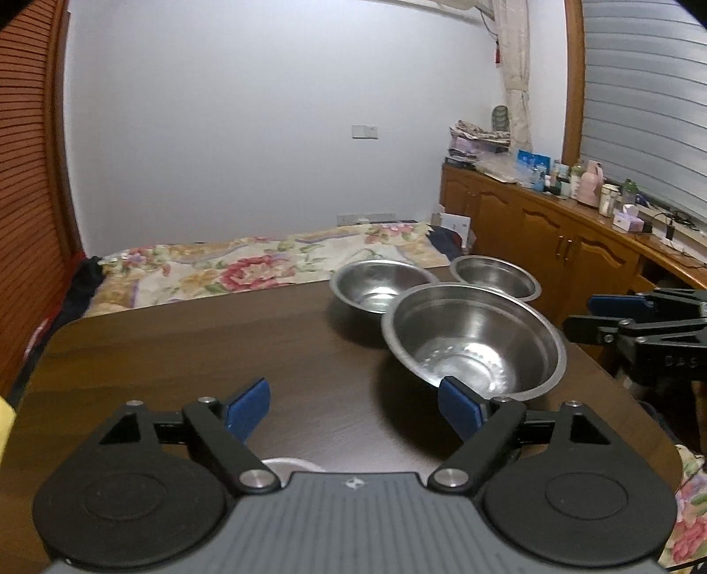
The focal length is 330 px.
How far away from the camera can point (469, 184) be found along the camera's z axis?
186.9 centimetres

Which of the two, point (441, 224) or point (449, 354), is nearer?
point (449, 354)

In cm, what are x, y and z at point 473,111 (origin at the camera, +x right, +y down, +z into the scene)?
(81.8, -138.6, 193.7)

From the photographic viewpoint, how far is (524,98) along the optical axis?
1.57 m

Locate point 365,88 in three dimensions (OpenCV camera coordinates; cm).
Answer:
(4.5, -134.4, 169.8)

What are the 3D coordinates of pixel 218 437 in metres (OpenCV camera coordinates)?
(-0.036, 0.033, 0.075)

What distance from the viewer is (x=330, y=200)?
202.1 centimetres

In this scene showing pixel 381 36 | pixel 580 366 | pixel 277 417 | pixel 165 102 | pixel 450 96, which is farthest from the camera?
pixel 450 96

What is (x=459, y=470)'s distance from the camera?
0.06 metres

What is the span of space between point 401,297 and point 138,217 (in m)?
2.01

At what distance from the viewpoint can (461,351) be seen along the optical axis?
343 mm

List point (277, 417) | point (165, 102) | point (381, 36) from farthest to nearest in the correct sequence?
point (381, 36)
point (165, 102)
point (277, 417)

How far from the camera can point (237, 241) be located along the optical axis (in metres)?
1.27

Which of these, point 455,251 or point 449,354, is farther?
point 455,251

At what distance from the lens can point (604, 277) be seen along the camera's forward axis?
107.5cm

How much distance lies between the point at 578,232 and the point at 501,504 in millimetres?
1503

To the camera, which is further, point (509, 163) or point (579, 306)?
point (509, 163)

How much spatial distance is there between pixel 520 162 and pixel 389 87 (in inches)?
36.34

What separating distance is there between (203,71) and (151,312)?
176.8 centimetres

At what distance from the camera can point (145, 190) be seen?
5.219 feet

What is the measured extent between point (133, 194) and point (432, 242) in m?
1.73

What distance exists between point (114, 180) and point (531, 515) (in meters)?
2.23

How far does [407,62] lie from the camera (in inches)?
65.41
